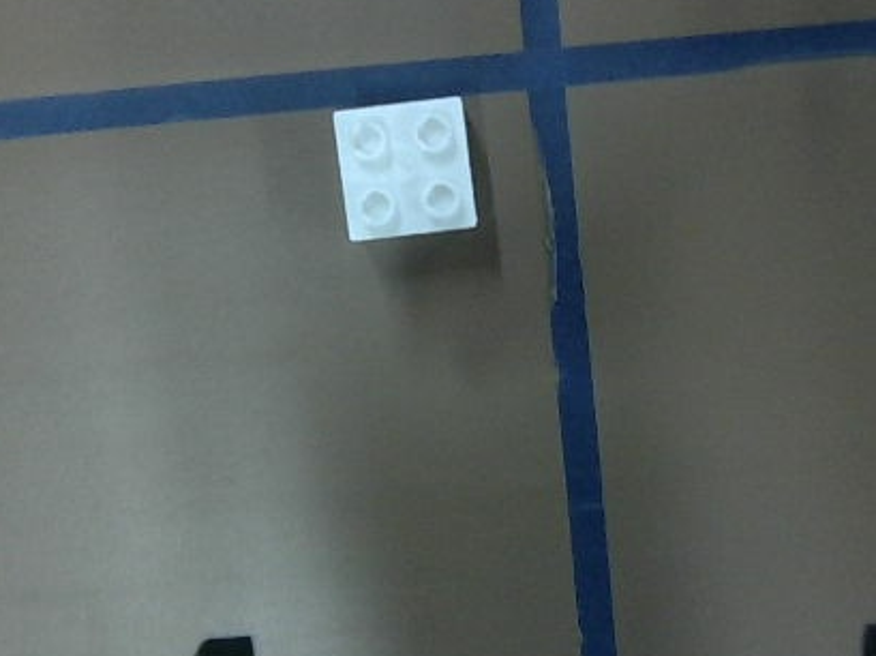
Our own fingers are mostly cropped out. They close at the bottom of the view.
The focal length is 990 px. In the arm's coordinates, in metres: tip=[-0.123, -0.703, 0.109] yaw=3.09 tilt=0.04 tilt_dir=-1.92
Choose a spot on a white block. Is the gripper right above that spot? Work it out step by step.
White block: at (405, 153)
Going straight down, the gripper lands at: (517, 475)
Offset right in the image ~ -0.027 m
Offset up in the image ~ 0.088 m
Image right, in the arm's axes = (cos(yaw), sin(yaw)) = (cos(3.09), sin(3.09)) = (-0.999, 0.052)
Image up, in the arm's axes = (-sin(yaw), cos(yaw)) = (-0.052, -0.999)
Move = offset right * image right + offset up * image up = -0.027 * (-0.999, 0.052) + 0.088 * (-0.052, -0.999) = (0.022, -0.089) m
New position = tip + move = (-0.123, -0.703) + (0.022, -0.089) = (-0.101, -0.792) m
Length of the move = sqrt(0.022**2 + (-0.089)**2) = 0.092 m
Lined up (within 0.02 m)? 0.092 >= 0.02, so no
